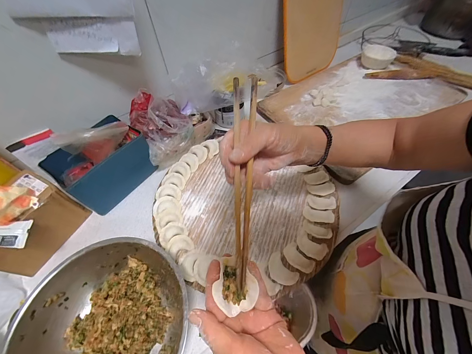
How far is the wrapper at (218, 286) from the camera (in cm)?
22.4
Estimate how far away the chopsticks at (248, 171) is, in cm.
24.7
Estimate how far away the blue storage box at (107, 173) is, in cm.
53.8
